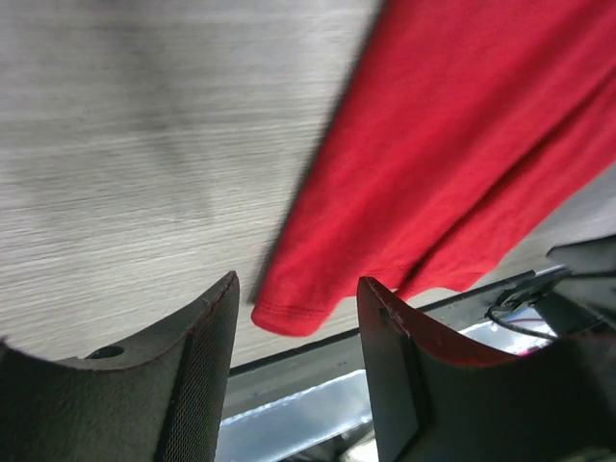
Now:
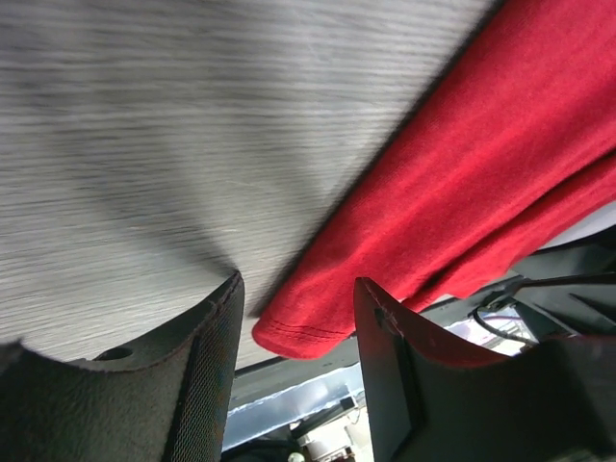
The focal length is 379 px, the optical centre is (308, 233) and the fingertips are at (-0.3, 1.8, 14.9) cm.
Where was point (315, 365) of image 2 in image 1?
[330, 362]
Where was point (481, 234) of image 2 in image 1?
[448, 223]
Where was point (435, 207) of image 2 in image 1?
[379, 198]
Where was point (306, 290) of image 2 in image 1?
[285, 272]
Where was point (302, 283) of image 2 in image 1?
[281, 266]
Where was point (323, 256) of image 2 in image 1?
[292, 241]
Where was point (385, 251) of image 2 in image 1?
[346, 237]
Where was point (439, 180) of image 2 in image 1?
[370, 173]
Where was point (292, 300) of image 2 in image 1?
[275, 282]
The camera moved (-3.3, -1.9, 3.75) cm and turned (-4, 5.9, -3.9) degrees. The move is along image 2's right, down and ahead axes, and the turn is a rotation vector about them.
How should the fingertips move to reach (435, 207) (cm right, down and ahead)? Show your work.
In image 1: (379, 198)
Lens distortion: small
Without the rotation = (379, 198) rotated by (4, -5.9, 3.9) degrees = (343, 175)
Disparity in x = 343 - 435 = -92 px
Pixels from centre = 343 - 308 = 35 px
Depth = (focal length × move right - pixels from centre × move ahead) / disparity = (379 × (-3.3) - 35 × 3.75) / (-92) = (-1250.7 - 131.25) / (-92) = -1381.95 / (-92) = 15.0 cm
Right of the camera = (x - centre x) × depth / focal length = (435 - 308) × 15.0 / 379 = 5.0 cm
Down from the camera = (y - centre y) × depth / focal length = (207 - 233) × 15.0 / 379 = -1.0 cm
From the fingertips = (right, down, depth) - fingertips = (5.0, -1.0, 15.0) - (-0.3, 1.8, 14.9) = (5.3, -2.8, 0.1) cm
Would the fingertips close on that exact spot? no
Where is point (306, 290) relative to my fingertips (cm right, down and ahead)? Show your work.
In image 1: (285, 272)
Lens distortion: small
Without the rotation = (285, 272) rotated by (4, -5.9, 3.9) degrees = (244, 243)
Disparity in x = 244 - 306 = -62 px
Pixels from centre = 244 - 308 = -64 px
Depth = (focal length × move right - pixels from centre × move ahead) / disparity = (379 × (-3.3) - (-64) × 3.75) / (-62) = (-1250.7 - (-240)) / (-62) = -1010.7 / (-62) = 16.3 cm
Right of the camera = (x - centre x) × depth / focal length = (306 - 308) × 16.3 / 379 = -0.1 cm
Down from the camera = (y - centre y) × depth / focal length = (290 - 233) × 16.3 / 379 = 2.5 cm
From the fingertips = (right, down, depth) - fingertips = (-0.1, 2.5, 16.3) - (-0.3, 1.8, 14.9) = (0.2, 0.7, 1.4) cm
Would the fingertips close on that exact spot? maybe
